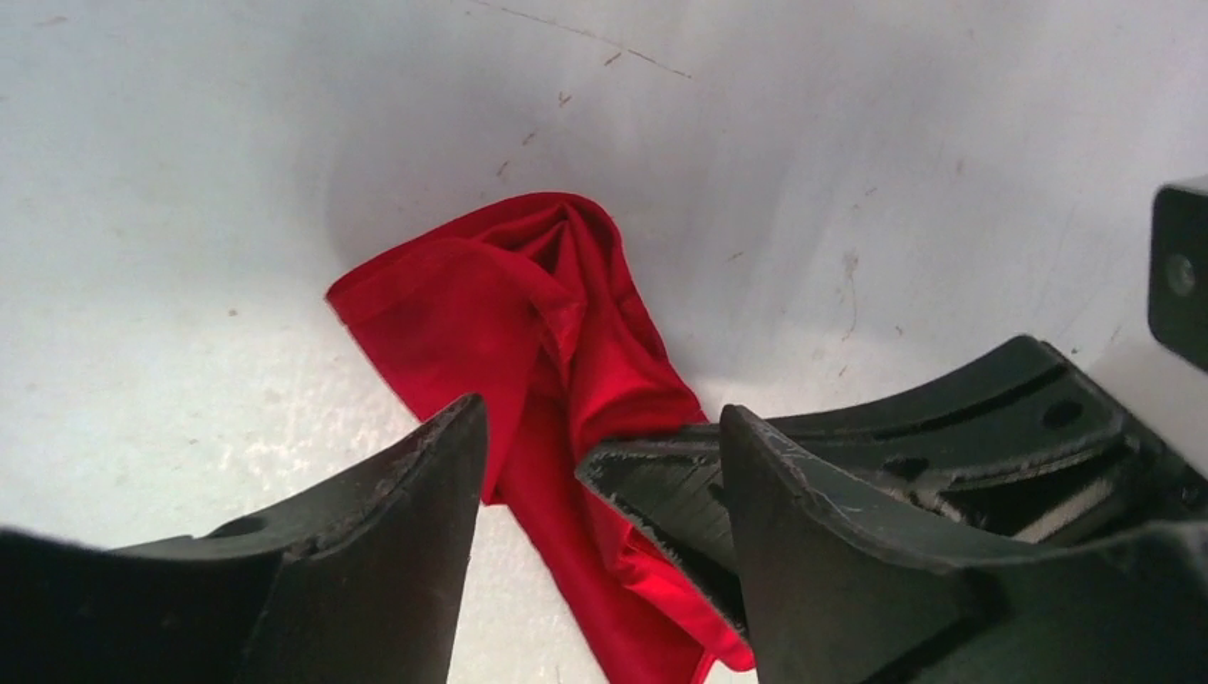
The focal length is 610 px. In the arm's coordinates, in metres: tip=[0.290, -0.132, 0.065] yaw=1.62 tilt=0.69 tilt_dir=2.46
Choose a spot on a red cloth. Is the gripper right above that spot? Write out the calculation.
Red cloth: at (496, 309)
Spot straight below the gripper: (550, 371)
Gap right in the picture: about -0.009 m
Gap up in the picture: about 0.015 m
Picture right, in the arm's axes = (cos(yaw), sin(yaw)) = (cos(1.62), sin(1.62)) = (-0.049, 0.999)
Picture up, in the arm's axes = (-sin(yaw), cos(yaw)) = (-0.999, -0.049)
Move = gap right * picture right + gap up * picture up = -0.009 * (-0.049, 0.999) + 0.015 * (-0.999, -0.049) = (-0.015, -0.010) m
Goal = tip + move = (0.290, -0.132) + (-0.015, -0.010) = (0.275, -0.142) m
Length of the move = sqrt((-0.015)^2 + (-0.010)^2) = 0.018 m
Lined up (within 0.02 m)? 0.018 < 0.02, so yes
